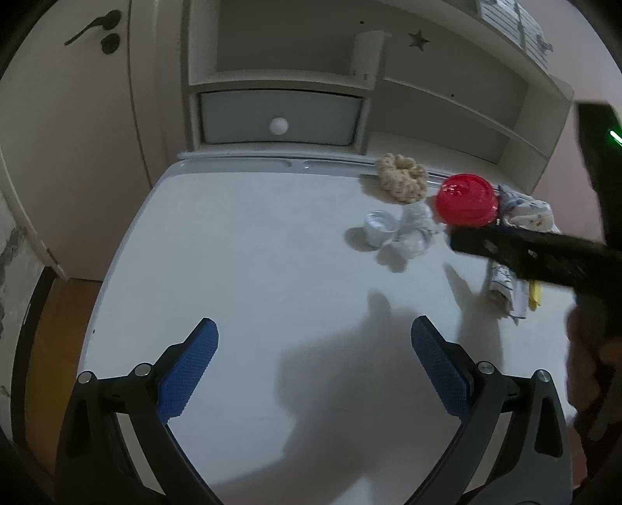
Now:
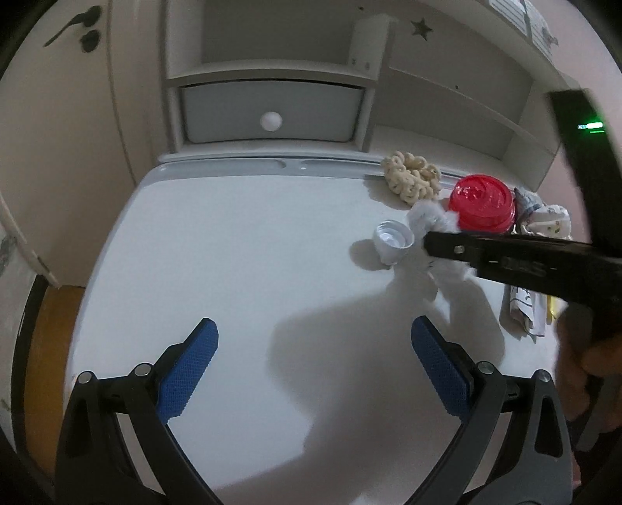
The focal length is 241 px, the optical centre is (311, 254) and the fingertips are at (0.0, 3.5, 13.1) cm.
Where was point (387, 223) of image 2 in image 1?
[377, 213]
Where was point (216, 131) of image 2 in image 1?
[230, 134]
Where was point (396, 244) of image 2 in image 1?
[384, 230]
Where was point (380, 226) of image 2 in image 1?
[371, 215]
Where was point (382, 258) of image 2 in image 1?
[371, 241]
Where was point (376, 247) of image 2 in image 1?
[366, 232]
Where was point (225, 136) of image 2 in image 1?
[238, 138]
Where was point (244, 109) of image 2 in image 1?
[255, 115]
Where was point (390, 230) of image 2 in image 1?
[380, 218]
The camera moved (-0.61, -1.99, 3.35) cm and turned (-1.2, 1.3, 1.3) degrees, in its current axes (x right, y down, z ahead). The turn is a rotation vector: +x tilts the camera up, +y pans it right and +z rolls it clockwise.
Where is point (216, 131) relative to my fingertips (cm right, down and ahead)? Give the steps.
Same point in image 1: (230, 134)
Lens distortion: too large to triangulate
Depth ≈ 26.2 cm
Right of the camera ≈ -12.0 cm
Down from the camera ≈ -15.6 cm
From the fingertips = (right, down, depth) - fingertips = (-12.0, -15.6, 26.2) - (0.0, 3.5, 13.1) = (-12.0, -19.1, 13.1) cm
Would closing now pinch that exact spot? no
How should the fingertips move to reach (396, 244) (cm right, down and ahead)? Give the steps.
Same point in image 1: (384, 230)
Lens distortion: small
With the camera's turn undone = (384, 230) rotated by (1.2, -1.3, -1.3) degrees = (378, 223)
Shift in y = 223 - 244 = -21 px
Pixels from centre = 223 - 254 = -31 px
Depth = (focal length * move down - pixels from centre * move ahead) / shift = (241 * (-1.99) - (-31) * 3.35) / (-21) = (-479.59 - (-103.85)) / (-21) = -375.74 / (-21) = 17.9 cm
Right of the camera ≈ 6.6 cm
Down from the camera ≈ -0.8 cm
From the fingertips = (right, down, depth) - fingertips = (6.6, -0.8, 17.9) - (0.0, 3.5, 13.1) = (6.6, -4.3, 4.8) cm
Would closing now pinch that exact spot? no
